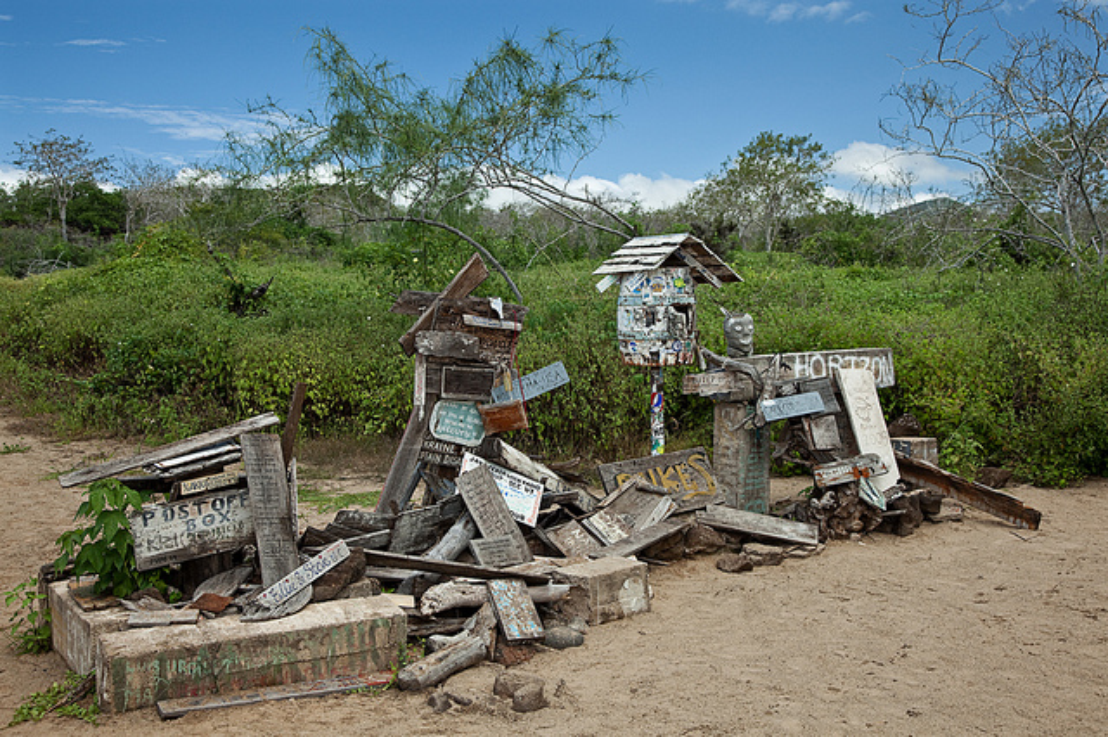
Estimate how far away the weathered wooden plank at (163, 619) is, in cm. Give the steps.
Edges: (127, 619), (199, 616)
True size ≈ 35.8 cm
Size in pixels = √((199 − 127)² + (619 − 616)²) = 72 px
Focal length ≈ 830 px
Distance from the camera = focal length × true size ÷ size in pixels = 830 × 35.8 ÷ 72 = 412.7 cm
